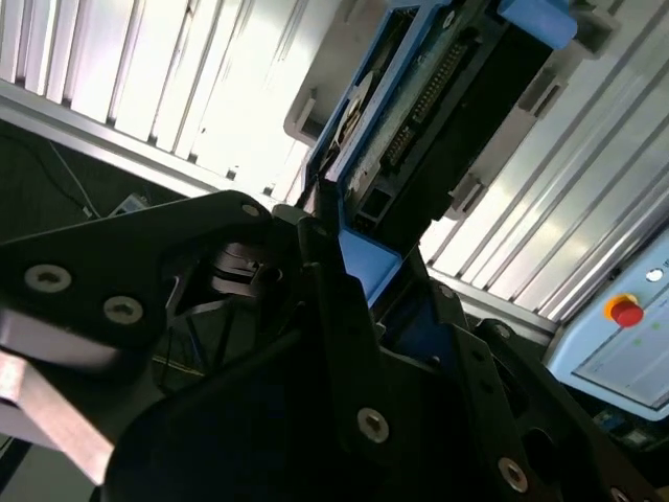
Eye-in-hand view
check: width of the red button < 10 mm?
no
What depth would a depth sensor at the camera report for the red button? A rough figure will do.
about 451 mm
